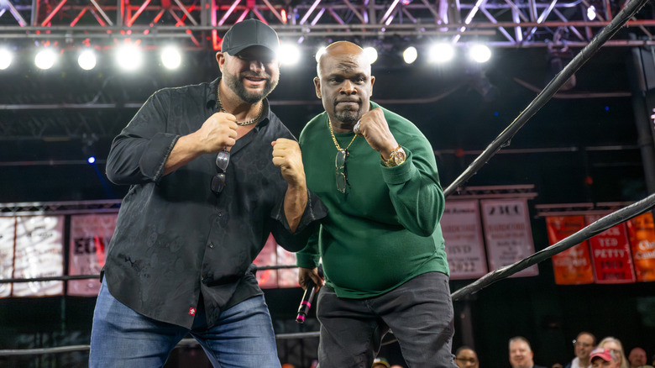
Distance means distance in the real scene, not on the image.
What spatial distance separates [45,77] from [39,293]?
2.95m

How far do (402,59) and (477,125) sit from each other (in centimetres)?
276

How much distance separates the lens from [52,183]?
859 cm

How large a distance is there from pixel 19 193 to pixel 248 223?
862 cm

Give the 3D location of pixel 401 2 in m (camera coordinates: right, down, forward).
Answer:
(0.79, -1.94, 5.73)

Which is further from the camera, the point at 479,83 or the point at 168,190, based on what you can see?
the point at 479,83

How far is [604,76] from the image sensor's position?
7996 mm

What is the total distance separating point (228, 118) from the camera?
1.22 meters

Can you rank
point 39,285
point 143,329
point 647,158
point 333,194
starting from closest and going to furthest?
1. point 143,329
2. point 333,194
3. point 647,158
4. point 39,285

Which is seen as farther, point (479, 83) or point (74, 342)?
point (74, 342)

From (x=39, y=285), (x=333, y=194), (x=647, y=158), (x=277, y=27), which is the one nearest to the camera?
(x=333, y=194)

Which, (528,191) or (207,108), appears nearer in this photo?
(207,108)

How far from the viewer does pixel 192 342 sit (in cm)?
210

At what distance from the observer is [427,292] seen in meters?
1.38

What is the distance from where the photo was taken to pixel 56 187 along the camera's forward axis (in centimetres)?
859

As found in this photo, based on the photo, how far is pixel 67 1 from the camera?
5840 mm

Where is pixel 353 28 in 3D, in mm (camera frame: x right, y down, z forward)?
(258, -1564, 5422)

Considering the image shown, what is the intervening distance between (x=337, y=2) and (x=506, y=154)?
4562mm

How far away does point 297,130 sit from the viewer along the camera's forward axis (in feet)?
26.8

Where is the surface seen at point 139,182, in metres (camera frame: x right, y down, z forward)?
(-0.43, 0.00, 1.23)

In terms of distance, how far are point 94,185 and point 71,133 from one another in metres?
1.28

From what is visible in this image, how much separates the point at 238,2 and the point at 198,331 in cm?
457

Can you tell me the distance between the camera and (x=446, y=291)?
1.42 metres
